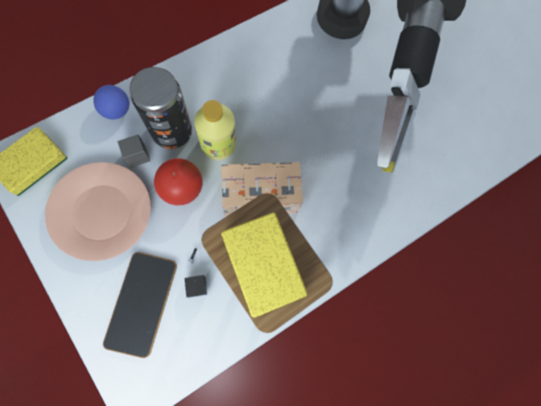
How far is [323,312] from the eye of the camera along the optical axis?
4.688 feet

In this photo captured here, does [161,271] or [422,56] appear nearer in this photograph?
[422,56]

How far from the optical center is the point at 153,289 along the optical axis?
676 millimetres

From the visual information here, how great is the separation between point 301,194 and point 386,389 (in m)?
1.008

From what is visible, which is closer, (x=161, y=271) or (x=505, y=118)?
(x=161, y=271)

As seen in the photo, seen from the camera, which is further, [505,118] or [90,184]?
[505,118]

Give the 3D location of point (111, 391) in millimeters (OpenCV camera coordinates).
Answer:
(-238, 282, 645)

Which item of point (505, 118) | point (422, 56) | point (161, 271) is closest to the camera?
point (422, 56)

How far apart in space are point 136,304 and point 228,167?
25.7 cm

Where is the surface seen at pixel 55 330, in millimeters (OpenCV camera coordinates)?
(-681, 406, 1374)

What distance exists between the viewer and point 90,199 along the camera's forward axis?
0.711 metres

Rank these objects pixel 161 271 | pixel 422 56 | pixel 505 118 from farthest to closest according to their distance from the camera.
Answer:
pixel 505 118 > pixel 161 271 > pixel 422 56

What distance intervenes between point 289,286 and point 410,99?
1.152ft

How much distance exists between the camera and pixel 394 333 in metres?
1.423

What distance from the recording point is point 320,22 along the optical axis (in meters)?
0.808

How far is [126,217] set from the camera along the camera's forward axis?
70.6 centimetres

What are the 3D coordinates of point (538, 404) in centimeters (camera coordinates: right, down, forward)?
(90.3, 68.0, 138.9)

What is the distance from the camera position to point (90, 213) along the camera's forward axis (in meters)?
0.705

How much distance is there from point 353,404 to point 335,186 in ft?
3.070

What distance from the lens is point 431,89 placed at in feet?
2.627

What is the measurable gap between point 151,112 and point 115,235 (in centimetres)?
21.9

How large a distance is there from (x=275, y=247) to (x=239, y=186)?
184 millimetres

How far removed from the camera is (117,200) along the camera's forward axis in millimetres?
712
